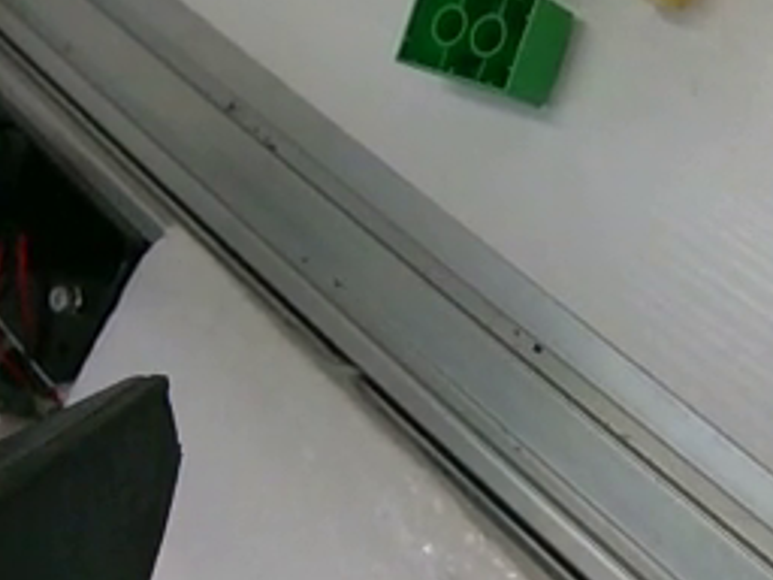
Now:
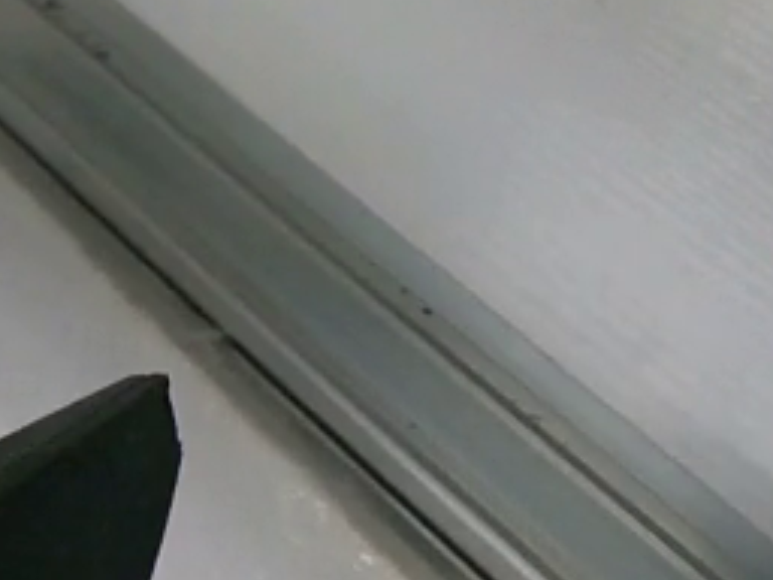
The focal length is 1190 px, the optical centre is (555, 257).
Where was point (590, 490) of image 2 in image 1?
[669, 487]
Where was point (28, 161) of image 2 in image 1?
[198, 228]
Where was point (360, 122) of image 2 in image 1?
[491, 186]
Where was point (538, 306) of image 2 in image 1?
[633, 330]
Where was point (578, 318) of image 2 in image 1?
[665, 338]
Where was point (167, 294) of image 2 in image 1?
[312, 336]
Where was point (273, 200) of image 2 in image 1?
[412, 254]
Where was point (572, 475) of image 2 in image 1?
[654, 475]
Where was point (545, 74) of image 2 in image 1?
[646, 143]
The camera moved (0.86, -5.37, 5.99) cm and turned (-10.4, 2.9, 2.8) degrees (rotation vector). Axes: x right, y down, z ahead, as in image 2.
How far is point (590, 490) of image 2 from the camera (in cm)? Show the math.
In image 1: (669, 487)
Lens distortion: small
Without the rotation = (669, 487) rotated by (10.4, -2.9, -2.8) degrees = (612, 264)
Disparity in y = 264 - 490 = -226 px
Pixels from centre = 264 - 257 = 7 px
Depth = (focal length × move down - pixels from centre × move ahead) / disparity = (1190 × (-5.37) - 7 × 5.99) / (-226) = (-6390.3 - 41.93) / (-226) = -6432.23 / (-226) = 28.5 cm
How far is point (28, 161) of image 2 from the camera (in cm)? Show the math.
In image 1: (198, 228)
Lens distortion: small
Without the rotation = (198, 228) rotated by (10.4, -2.9, -2.8) degrees = (117, 26)
Disparity in y = 26 - 161 = -135 px
Pixels from centre = 26 - 257 = -231 px
Depth = (focal length × move down - pixels from centre × move ahead) / disparity = (1190 × (-5.37) - (-231) × 5.99) / (-135) = (-6390.3 - (-1383.69)) / (-135) = -5006.61 / (-135) = 37.1 cm
